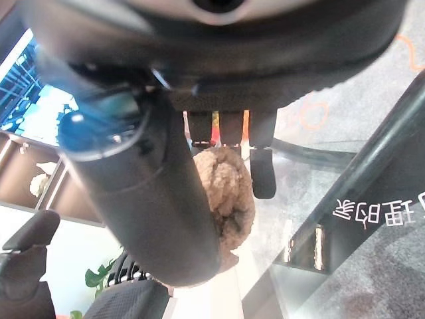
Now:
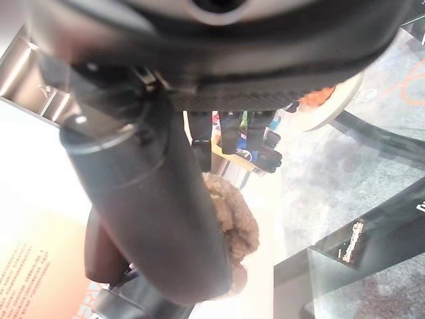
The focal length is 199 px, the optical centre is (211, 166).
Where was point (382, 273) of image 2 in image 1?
[342, 274]
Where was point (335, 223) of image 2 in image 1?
[293, 237]
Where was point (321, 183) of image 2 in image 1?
[273, 201]
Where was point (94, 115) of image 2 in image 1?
moved
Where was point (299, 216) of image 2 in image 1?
[263, 238]
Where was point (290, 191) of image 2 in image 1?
hidden
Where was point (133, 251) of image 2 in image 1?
on the gripper
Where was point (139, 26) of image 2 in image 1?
on the gripper
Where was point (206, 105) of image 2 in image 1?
on the gripper
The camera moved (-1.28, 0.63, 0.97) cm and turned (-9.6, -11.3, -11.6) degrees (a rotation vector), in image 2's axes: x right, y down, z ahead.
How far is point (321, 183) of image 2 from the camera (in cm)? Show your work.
In image 1: (273, 201)
Lens distortion: small
Without the rotation = (273, 201) rotated by (9.6, 11.3, 11.6) degrees = (312, 185)
Parallax in x = 312 - 321 = -9 px, too small to triangulate
Depth ≈ 39.3 cm
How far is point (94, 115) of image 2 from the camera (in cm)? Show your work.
In image 1: it moved, so can't triangulate
Depth ≈ 5.3 cm
